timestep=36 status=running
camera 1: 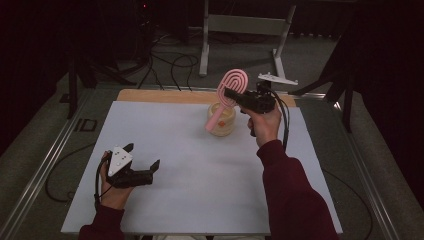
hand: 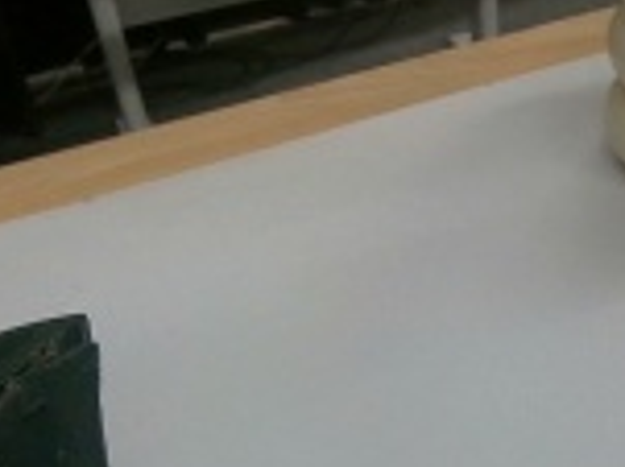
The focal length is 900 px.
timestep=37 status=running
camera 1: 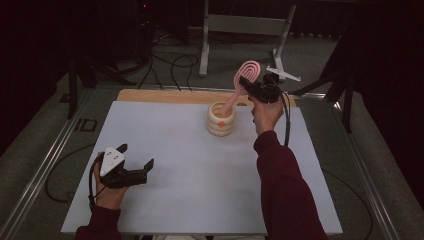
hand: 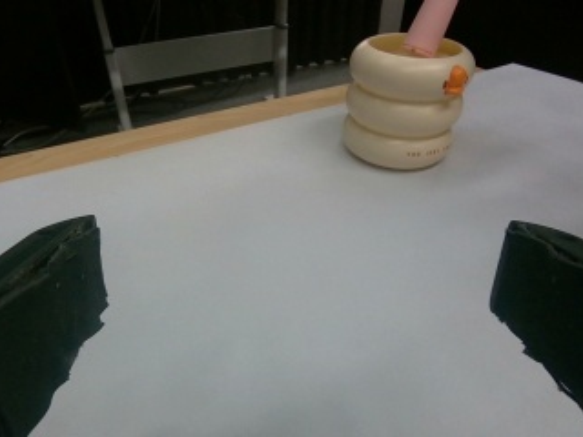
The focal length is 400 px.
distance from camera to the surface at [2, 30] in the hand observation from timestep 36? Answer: 1619 millimetres.
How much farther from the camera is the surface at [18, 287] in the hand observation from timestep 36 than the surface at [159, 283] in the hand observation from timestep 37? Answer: 106 millimetres.
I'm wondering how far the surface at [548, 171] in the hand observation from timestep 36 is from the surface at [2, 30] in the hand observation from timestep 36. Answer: 1411 millimetres.
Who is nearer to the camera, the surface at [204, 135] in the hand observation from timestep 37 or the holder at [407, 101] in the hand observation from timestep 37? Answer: The holder at [407, 101] in the hand observation from timestep 37.
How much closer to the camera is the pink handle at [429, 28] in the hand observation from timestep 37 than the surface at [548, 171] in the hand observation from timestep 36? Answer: 58 millimetres.
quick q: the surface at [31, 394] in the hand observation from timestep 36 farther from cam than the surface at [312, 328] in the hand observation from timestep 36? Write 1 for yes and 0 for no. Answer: 0
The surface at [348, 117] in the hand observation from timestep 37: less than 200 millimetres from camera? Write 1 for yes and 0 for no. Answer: 0
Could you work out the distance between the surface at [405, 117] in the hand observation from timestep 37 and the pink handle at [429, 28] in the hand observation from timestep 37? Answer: 70 millimetres.
